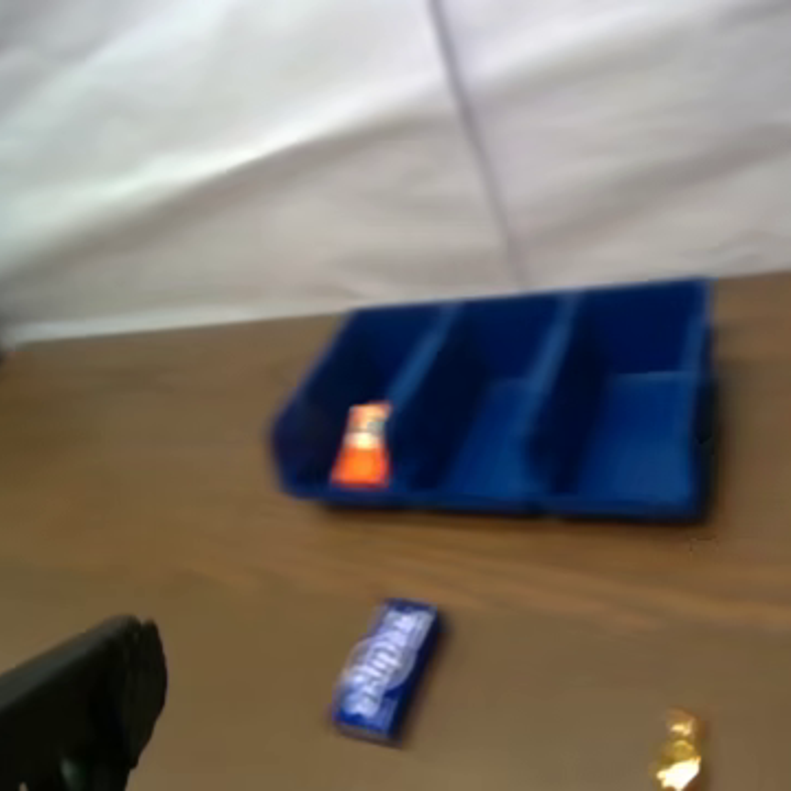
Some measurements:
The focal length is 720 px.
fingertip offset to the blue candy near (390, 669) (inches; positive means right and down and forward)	(-2.6, 9.5, 8.0)
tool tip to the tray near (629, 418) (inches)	17.0
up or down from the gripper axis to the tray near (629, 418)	down
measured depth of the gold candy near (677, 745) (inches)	13.2
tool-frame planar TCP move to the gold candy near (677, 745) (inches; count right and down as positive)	(3.1, 8.9)
